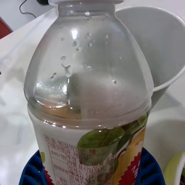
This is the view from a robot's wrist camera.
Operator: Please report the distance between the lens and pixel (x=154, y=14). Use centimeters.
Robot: 31.7
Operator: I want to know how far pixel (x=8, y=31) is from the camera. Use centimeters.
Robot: 201.9
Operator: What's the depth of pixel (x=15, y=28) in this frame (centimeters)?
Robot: 211.7
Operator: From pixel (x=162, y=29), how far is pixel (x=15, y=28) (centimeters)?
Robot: 231.3
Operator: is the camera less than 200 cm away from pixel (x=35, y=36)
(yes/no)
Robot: Yes.
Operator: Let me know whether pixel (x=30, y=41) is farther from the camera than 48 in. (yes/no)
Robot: No.
